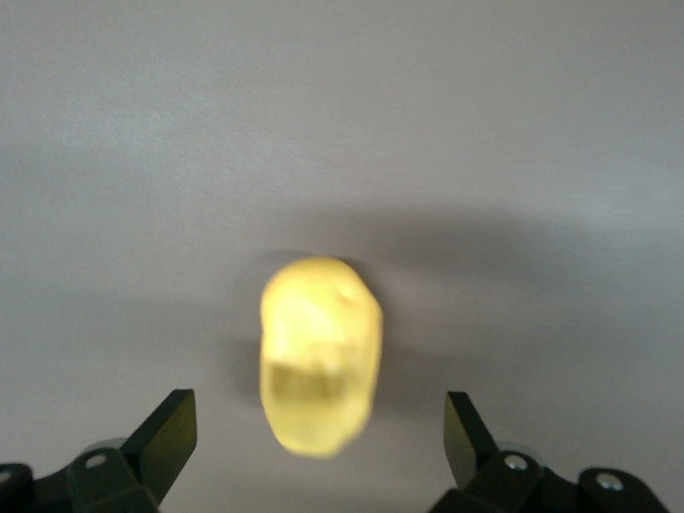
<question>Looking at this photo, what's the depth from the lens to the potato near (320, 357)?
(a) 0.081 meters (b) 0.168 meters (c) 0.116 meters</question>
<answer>(b)</answer>
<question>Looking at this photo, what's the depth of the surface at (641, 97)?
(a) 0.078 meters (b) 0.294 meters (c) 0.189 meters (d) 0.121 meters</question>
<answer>(c)</answer>
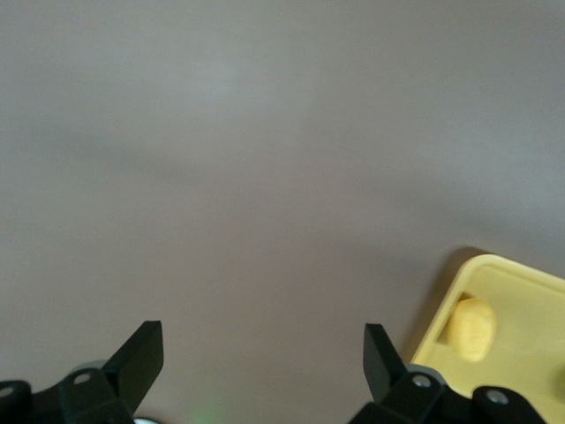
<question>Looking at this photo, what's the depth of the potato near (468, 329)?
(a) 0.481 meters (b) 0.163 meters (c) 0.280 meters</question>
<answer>(a)</answer>
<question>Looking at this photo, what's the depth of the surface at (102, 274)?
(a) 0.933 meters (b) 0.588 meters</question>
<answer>(b)</answer>
